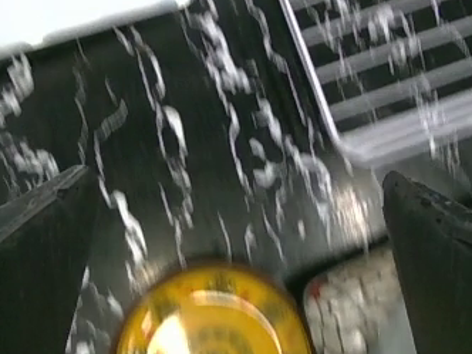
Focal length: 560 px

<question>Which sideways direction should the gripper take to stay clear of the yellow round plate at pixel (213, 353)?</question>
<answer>right</answer>
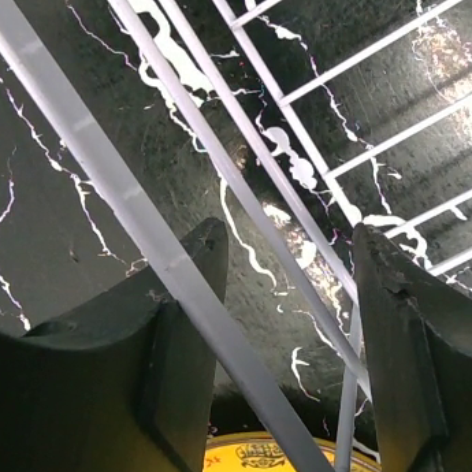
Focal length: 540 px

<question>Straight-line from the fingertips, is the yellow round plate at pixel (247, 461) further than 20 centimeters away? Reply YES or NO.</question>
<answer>NO.</answer>
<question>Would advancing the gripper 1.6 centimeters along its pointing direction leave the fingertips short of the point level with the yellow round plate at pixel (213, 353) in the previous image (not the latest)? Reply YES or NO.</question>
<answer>YES.</answer>
